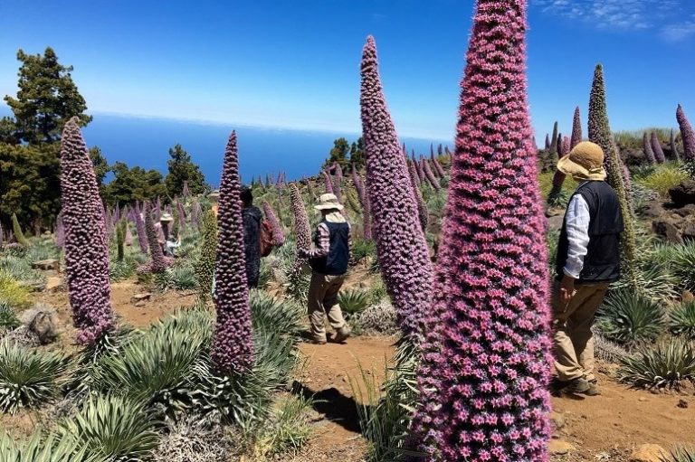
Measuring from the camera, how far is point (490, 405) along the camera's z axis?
2004 mm

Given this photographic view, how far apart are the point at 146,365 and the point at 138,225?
1510cm

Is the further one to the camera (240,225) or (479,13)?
(240,225)

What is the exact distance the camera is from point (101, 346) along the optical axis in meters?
5.11

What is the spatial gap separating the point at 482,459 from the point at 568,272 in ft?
8.36

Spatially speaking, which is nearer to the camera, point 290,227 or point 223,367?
point 223,367

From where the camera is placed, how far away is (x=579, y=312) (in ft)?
16.1

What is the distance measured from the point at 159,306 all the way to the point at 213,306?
7.31 ft

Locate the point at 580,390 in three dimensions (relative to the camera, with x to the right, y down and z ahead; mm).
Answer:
(2310, 1579, 4898)

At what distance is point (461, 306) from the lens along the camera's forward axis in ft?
6.57

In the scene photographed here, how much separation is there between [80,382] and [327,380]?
267 cm

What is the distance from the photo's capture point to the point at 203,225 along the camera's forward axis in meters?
18.1

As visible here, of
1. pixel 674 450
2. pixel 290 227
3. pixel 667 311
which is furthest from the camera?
pixel 290 227

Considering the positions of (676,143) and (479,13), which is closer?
(479,13)

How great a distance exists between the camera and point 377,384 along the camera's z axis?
5.38m

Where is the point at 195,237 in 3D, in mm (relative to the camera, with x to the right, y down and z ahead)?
(-5559, 232, 18125)

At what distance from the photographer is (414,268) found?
3.97 meters

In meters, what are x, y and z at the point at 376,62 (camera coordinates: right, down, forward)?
(0.24, -1.39, 4.08)

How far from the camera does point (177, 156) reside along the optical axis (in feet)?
144

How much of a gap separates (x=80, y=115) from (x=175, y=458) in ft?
113

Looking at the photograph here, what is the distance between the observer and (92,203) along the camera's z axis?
479 cm

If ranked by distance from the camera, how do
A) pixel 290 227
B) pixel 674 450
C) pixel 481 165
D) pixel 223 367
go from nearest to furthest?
pixel 481 165
pixel 674 450
pixel 223 367
pixel 290 227

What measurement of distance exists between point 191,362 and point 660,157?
61.7 feet
